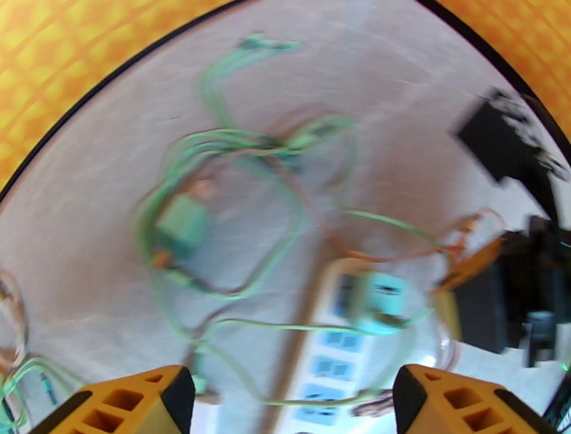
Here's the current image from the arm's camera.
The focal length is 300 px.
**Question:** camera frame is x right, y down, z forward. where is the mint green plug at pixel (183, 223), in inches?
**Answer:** (-3.2, -0.1, 8.7)

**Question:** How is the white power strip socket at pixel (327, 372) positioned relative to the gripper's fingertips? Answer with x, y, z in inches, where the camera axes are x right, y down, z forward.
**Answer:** (1.1, 2.5, 4.8)

